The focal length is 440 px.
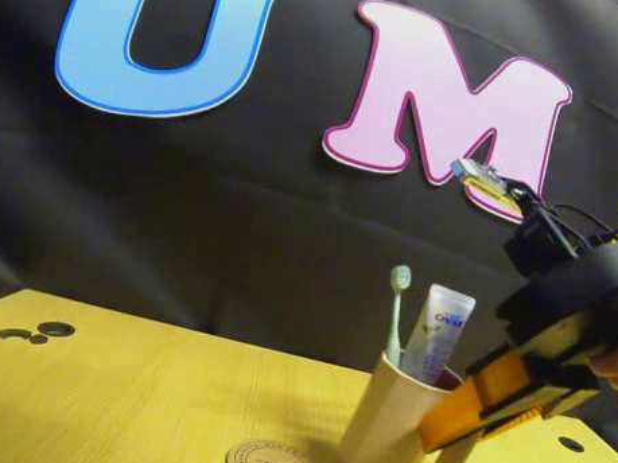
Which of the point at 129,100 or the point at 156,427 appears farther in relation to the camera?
the point at 129,100

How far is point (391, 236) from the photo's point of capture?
62.1 cm

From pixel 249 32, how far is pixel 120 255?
1.406 feet

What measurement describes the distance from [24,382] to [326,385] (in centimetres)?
40.8

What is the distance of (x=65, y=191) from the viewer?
1.916 feet

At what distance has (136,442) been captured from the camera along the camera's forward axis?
1.028 ft

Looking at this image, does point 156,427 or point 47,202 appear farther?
point 47,202

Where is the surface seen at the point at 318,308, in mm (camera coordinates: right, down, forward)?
(15, 134, 656)

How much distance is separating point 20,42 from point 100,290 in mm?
495

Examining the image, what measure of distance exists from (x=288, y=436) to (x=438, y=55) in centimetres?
60.1

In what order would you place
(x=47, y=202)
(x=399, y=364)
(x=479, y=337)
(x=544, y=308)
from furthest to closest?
(x=479, y=337) → (x=47, y=202) → (x=399, y=364) → (x=544, y=308)

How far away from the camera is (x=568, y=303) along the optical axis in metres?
0.19

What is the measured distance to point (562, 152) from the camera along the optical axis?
60.3 centimetres

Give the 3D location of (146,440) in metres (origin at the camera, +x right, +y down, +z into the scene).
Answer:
(-0.143, 0.208, 0.320)

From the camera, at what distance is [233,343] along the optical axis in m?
0.65

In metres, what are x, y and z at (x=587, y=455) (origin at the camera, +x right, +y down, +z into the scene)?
(0.534, 0.392, 0.562)

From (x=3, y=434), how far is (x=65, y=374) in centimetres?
14.1

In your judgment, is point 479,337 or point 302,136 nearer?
point 302,136

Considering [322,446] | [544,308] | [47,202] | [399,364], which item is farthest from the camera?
[47,202]

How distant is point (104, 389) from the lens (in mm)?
390

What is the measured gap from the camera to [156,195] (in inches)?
23.59

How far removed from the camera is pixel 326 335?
666 mm

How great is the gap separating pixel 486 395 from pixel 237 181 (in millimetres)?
451
